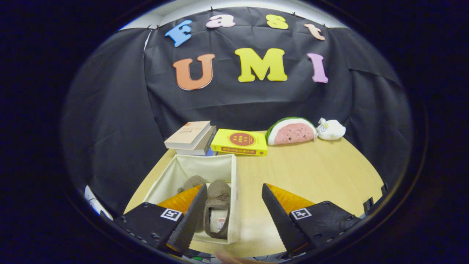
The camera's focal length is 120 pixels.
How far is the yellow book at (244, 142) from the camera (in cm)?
60.0
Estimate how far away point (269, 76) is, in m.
0.73
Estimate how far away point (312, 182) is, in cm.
34.3
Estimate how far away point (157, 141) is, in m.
0.89
